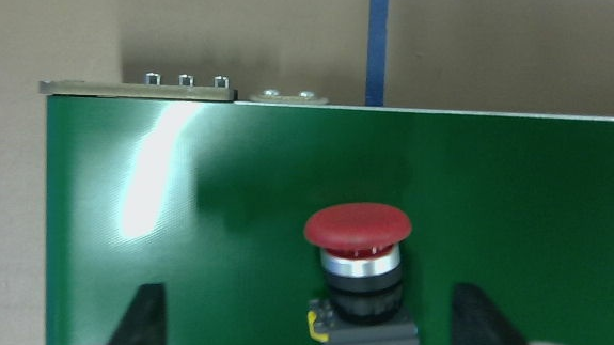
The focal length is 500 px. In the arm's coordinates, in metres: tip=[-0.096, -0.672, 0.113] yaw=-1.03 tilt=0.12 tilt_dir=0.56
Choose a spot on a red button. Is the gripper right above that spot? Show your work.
Red button: at (361, 225)
Spot straight below the gripper: (306, 256)
Gap right in the image: about 0.022 m
Gap up in the image: about 0.015 m
Image right, in the arm's axes = (cos(yaw), sin(yaw)) = (cos(-1.03), sin(-1.03)) = (0.515, -0.857)
Image up, in the arm's axes = (-sin(yaw), cos(yaw)) = (0.857, 0.515)
Move = gap right * image right + gap up * image up = 0.022 * (0.515, -0.857) + 0.015 * (0.857, 0.515) = (0.024, -0.011) m
Goal = tip + move = (-0.096, -0.672) + (0.024, -0.011) = (-0.072, -0.683) m
Distance to move = sqrt(0.024^2 + (-0.011)^2) = 0.026 m
Lined up (within 0.02 m)? 0.026 >= 0.02, so no
